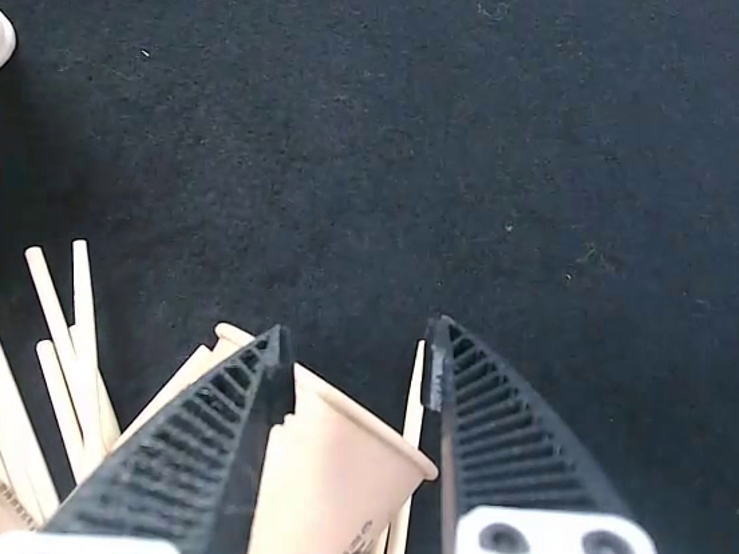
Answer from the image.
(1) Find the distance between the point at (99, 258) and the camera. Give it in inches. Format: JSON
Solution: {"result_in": 8.9}
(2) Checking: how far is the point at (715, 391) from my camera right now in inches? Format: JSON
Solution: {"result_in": 8.5}
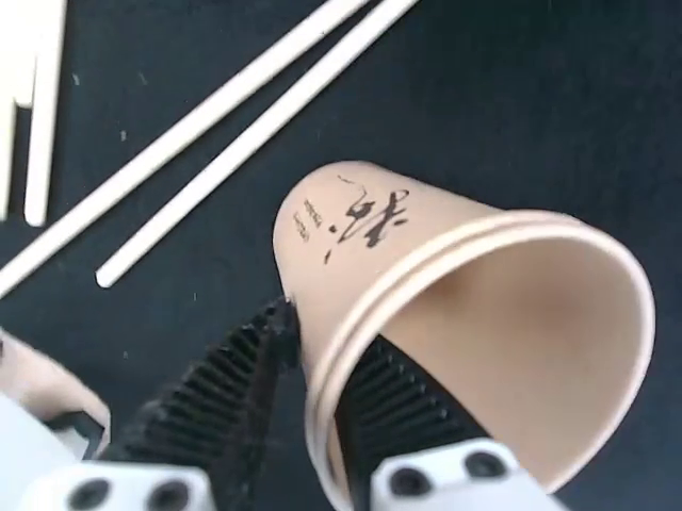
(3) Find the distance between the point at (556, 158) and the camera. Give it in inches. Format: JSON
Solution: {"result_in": 6.8}
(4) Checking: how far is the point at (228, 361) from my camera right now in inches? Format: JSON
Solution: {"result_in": 4.2}
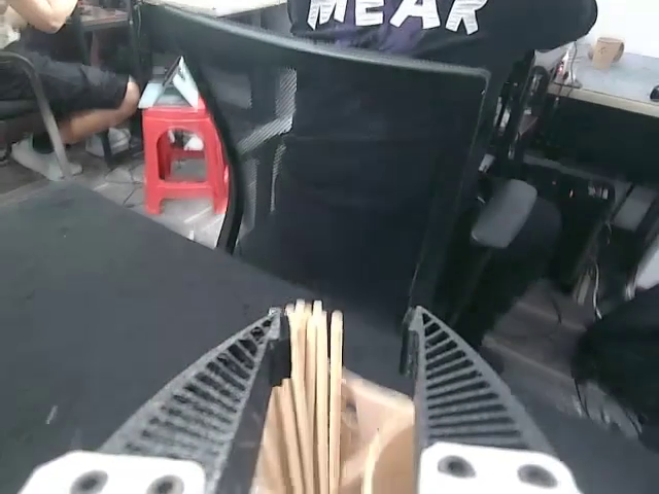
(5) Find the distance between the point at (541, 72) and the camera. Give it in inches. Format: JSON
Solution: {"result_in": 40.1}
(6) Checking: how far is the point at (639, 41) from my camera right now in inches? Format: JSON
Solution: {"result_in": 58.6}
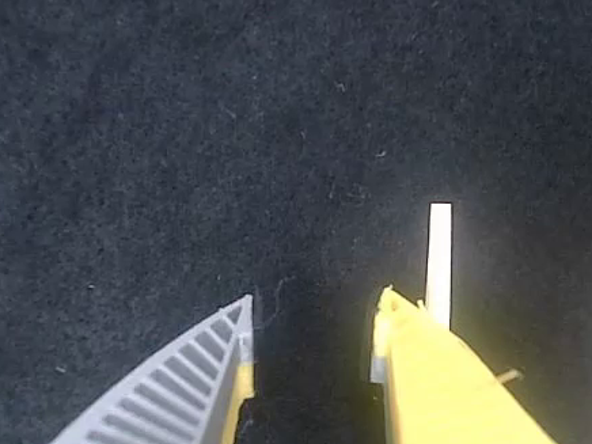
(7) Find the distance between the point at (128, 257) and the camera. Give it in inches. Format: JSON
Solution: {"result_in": 5.3}
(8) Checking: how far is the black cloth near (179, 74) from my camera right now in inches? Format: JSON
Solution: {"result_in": 5.2}
